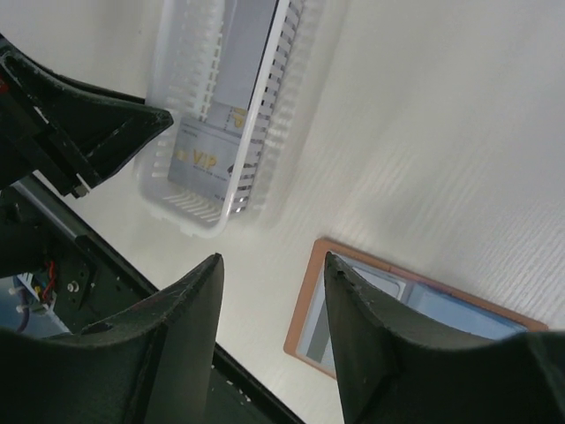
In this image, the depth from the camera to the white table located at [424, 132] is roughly 0.23 m.
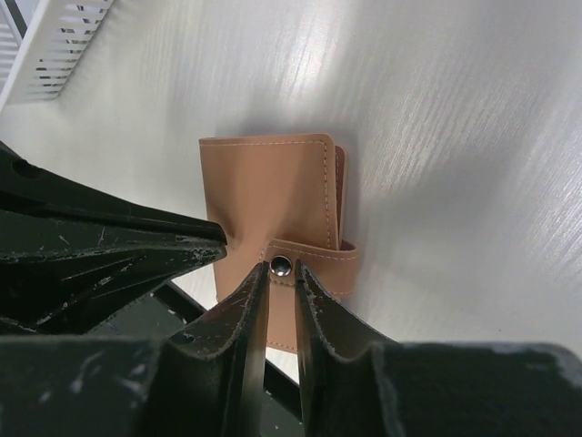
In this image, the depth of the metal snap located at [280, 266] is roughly 0.16 m.
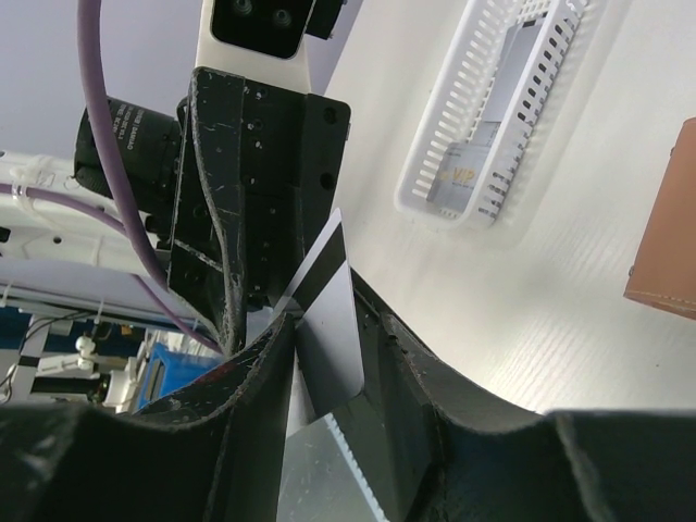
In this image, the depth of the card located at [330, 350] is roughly 0.12 m.
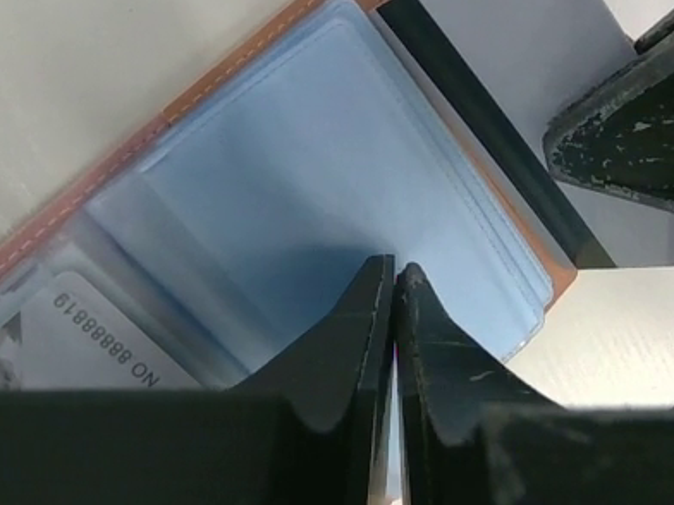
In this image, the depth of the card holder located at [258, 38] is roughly 0.14 m.
